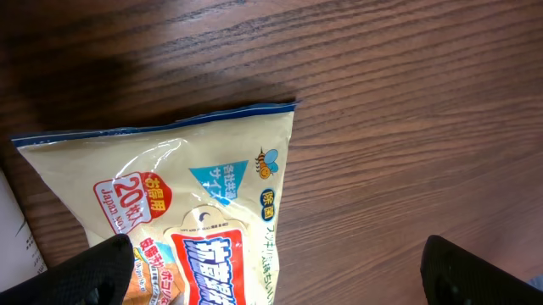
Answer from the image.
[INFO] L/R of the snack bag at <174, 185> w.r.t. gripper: left
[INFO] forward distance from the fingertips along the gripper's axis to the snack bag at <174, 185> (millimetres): 52
